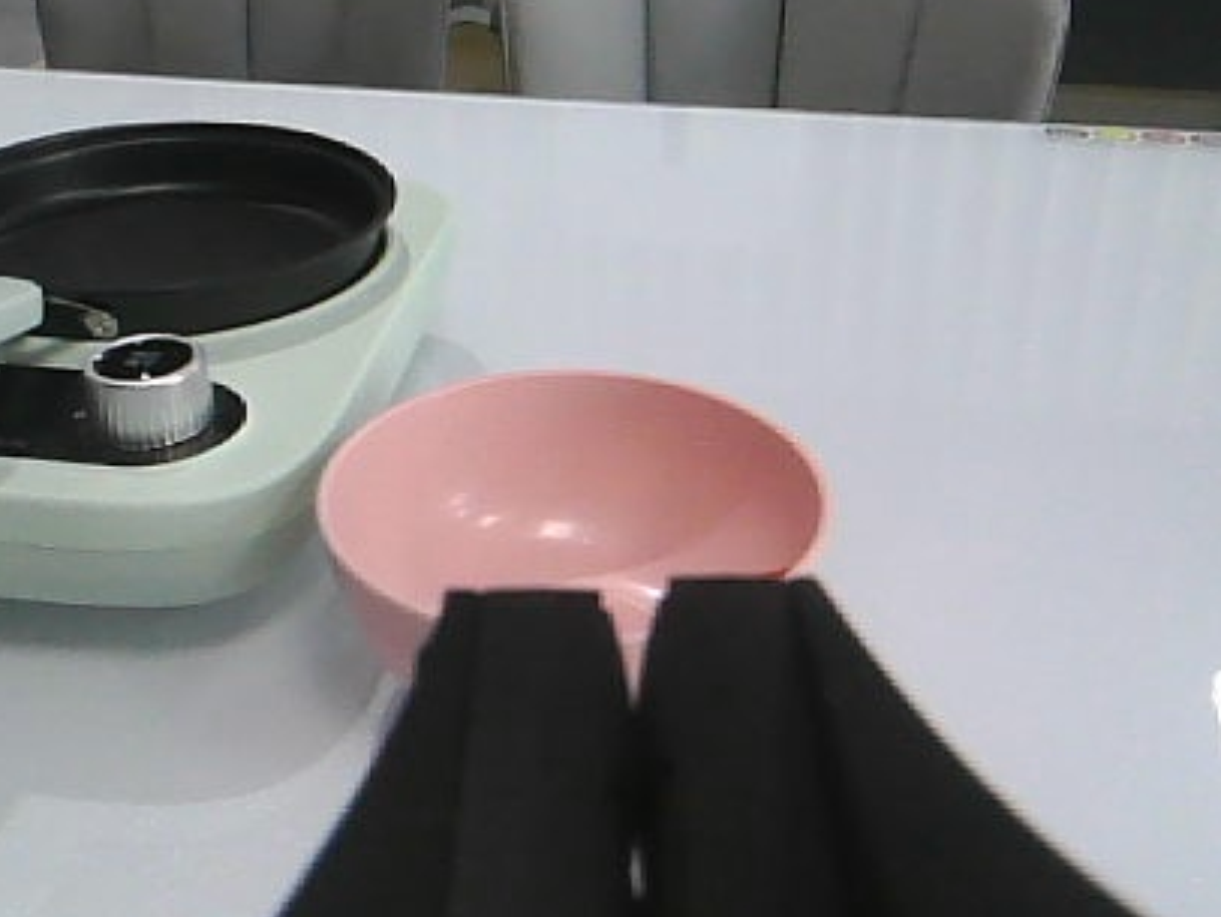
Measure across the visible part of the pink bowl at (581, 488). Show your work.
Real size ≈ 12.7 cm
Opposite edges: (316, 510), (818, 535)
Size in pixels = sqrt((818 - 316)^2 + (535 - 510)^2) = 503 px
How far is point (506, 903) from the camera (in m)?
0.078
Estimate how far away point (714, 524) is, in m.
0.426
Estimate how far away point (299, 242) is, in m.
0.540
